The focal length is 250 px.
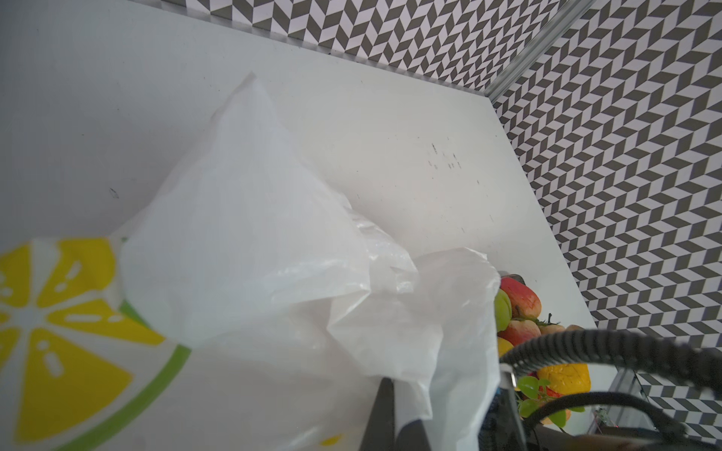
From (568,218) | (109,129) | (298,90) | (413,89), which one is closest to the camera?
(109,129)

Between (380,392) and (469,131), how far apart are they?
0.62m

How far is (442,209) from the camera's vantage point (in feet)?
1.44

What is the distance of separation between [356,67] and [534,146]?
20.89 inches

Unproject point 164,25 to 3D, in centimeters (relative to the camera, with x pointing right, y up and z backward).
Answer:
(-24.3, 22.8, -29.6)

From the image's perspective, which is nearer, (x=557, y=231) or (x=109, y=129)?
(x=109, y=129)

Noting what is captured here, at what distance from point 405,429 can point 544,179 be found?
0.79 meters

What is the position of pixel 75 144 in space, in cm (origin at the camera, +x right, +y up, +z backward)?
(-25.0, 7.0, -21.3)

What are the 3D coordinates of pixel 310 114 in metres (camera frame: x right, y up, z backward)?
(-0.088, 0.159, -0.362)

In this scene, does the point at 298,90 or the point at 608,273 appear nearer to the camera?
the point at 298,90

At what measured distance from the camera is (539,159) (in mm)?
686

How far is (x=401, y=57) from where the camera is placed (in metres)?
0.53

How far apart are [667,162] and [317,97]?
2.220ft

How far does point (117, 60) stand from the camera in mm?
254

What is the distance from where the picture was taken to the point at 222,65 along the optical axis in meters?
0.32

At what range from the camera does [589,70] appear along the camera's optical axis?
0.57 metres

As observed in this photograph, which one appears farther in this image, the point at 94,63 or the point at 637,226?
the point at 637,226

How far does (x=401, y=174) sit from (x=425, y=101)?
221mm

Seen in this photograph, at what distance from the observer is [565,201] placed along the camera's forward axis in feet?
2.14

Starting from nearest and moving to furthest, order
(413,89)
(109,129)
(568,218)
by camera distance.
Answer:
(109,129) → (413,89) → (568,218)

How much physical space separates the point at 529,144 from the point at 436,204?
1.490ft

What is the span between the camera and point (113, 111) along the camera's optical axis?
9.29 inches

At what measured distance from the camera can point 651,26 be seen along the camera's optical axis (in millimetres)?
484
